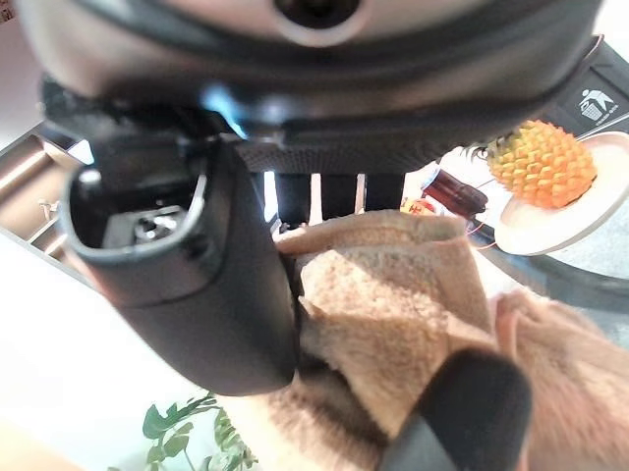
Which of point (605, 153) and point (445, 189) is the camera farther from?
point (445, 189)
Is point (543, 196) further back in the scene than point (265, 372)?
Yes
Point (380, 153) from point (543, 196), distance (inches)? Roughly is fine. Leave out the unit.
18
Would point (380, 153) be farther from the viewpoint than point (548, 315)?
No
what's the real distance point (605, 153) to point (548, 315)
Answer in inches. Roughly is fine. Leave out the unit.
18
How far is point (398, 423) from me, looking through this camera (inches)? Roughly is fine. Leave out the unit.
3
